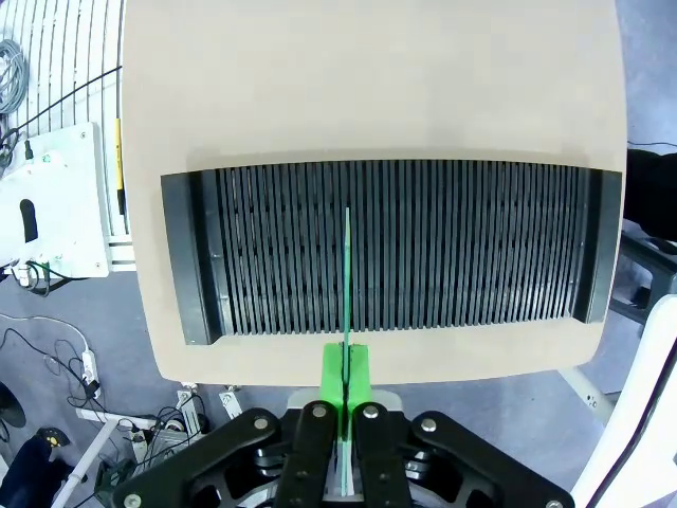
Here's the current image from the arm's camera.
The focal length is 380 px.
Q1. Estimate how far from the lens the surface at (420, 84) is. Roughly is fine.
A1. Its depth is about 35 cm.

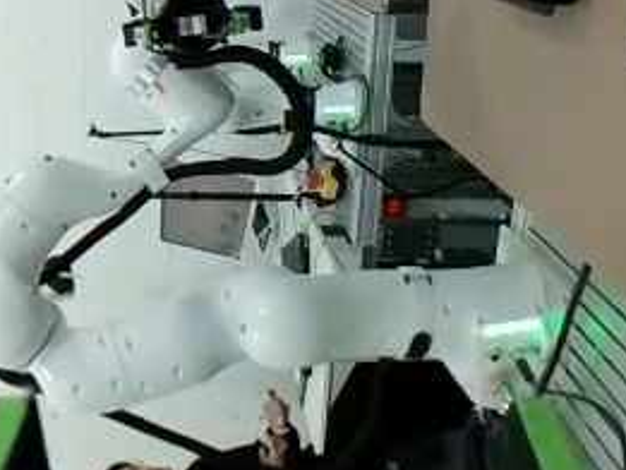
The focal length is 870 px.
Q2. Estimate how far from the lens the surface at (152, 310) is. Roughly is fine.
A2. Its depth is about 103 cm.

